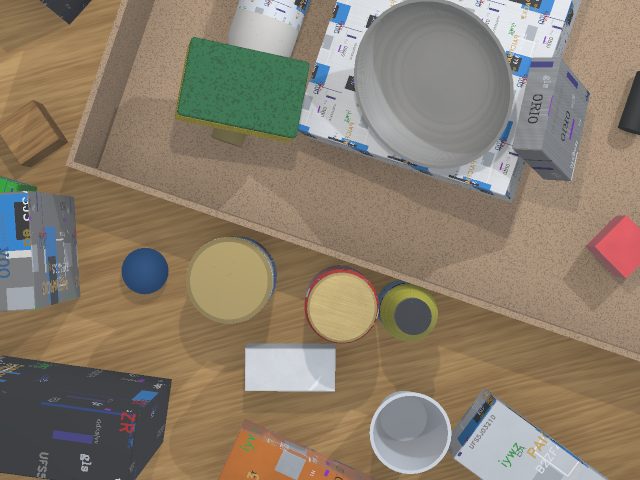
Q1. how far the bottle at <407, 310> from the bowl at <433, 83>
A1. Close to 0.198 meters.

Q2. Camera distance of the cup at <410, 432>?
A2. 1.176 meters.

Q3. please estimate depth for the block at <618, 246>
A3. Its depth is about 1.135 meters.

Q4. How far into the scene is the bottle at <407, 310>, counting from the camera?
A4. The depth is 1.027 meters.

Q5. Measure the block at <618, 246> to the cup at <410, 432>, straight line.
A5. roughly 0.257 meters

Q6. I'd like to know the distance between pixel <504, 169> and pixel <594, 54>.
A6. About 0.183 meters, straight-line.

Q7. Let me check the distance from pixel <388, 405> to pixel <226, 19>.
A7. My estimate is 0.390 meters.

